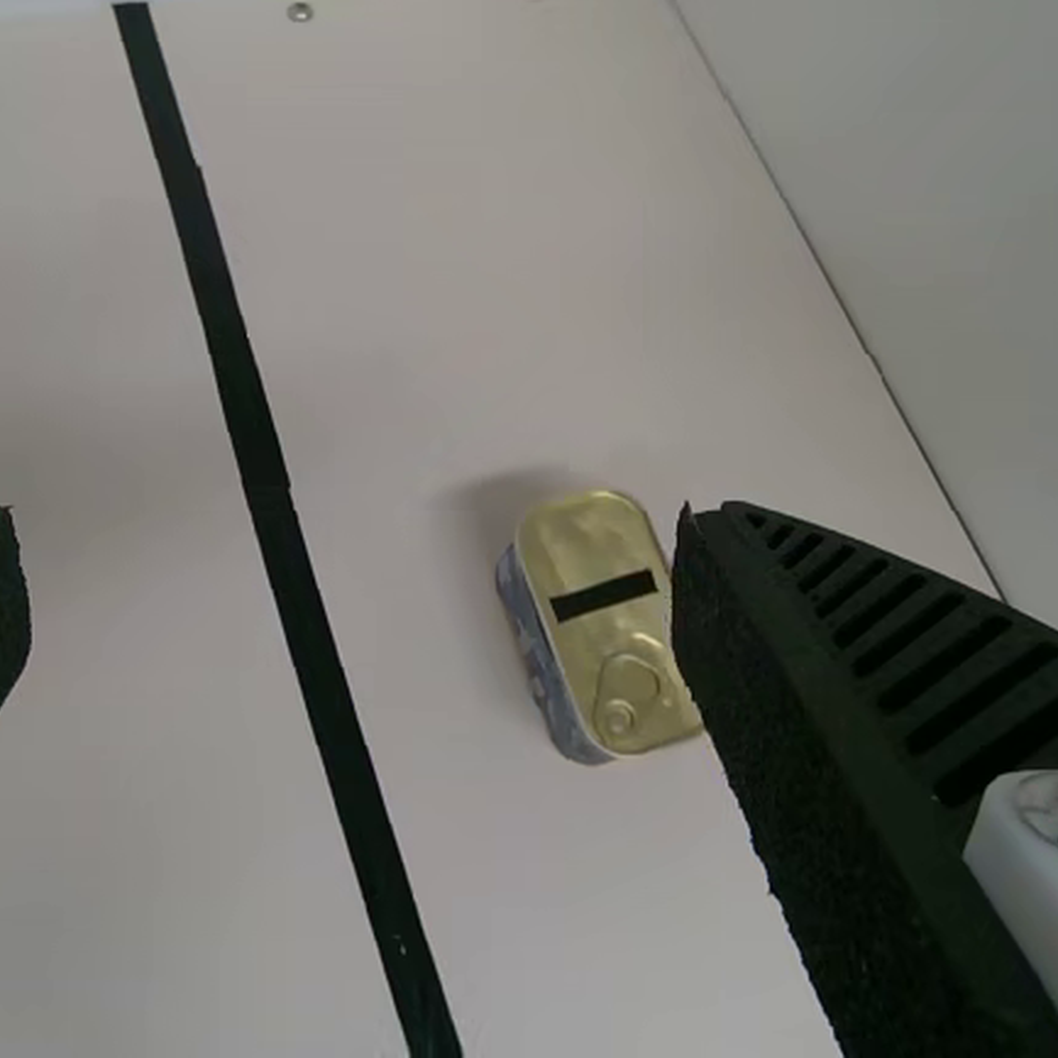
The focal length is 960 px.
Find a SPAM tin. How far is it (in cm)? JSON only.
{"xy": [587, 619], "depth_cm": 36.1}
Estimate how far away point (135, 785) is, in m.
0.355
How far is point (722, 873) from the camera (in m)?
0.373
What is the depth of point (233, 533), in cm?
39.9
